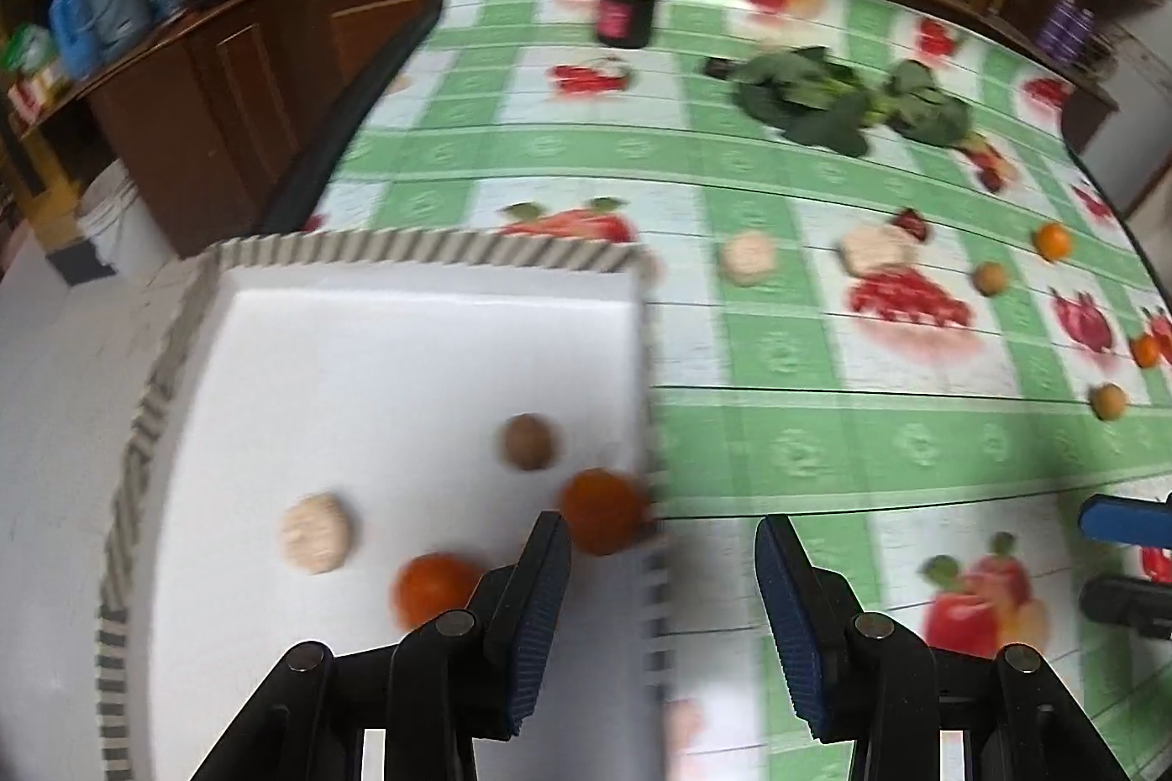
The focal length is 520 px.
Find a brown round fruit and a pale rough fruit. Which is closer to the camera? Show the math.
Brown round fruit: pixel (527, 441), depth ≈ 18.7 cm
Pale rough fruit: pixel (315, 533), depth ≈ 15.4 cm
Comparison: 15.4 < 18.7
Closer to the camera: pale rough fruit
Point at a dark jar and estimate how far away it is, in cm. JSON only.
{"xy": [626, 13], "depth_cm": 35.0}
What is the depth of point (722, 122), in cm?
33.9
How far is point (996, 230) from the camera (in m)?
0.34
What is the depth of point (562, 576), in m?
0.11
